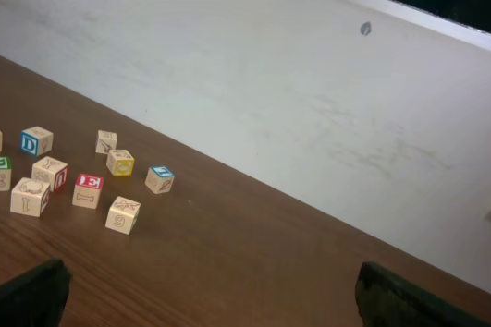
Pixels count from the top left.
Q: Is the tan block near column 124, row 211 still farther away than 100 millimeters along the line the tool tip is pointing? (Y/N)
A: Y
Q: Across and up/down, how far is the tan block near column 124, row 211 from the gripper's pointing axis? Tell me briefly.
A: Go 104 millimeters to the left and 125 millimeters down.
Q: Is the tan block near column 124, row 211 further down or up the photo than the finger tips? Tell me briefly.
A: The tan block near column 124, row 211 is further up in the photo.
